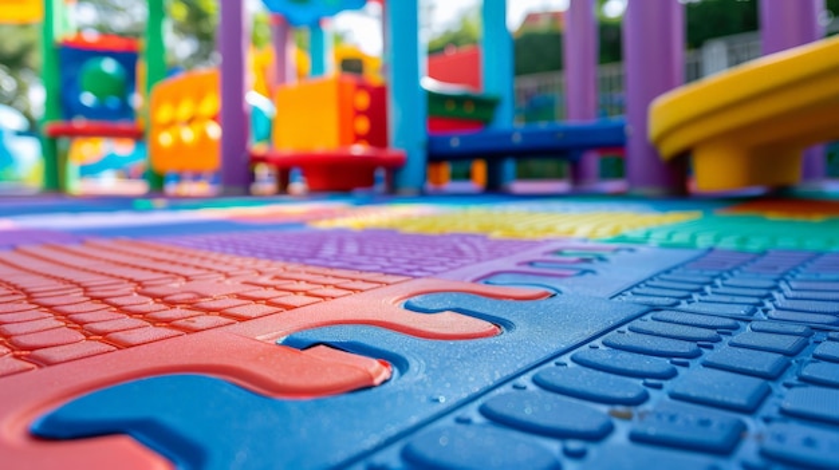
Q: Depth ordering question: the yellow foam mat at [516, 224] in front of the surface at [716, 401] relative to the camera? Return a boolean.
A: False
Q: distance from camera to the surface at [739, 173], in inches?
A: 80.8
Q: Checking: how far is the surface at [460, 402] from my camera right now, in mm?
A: 1123
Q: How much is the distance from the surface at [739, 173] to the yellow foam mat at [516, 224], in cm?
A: 58.7
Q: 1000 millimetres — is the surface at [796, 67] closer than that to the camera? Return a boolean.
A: False
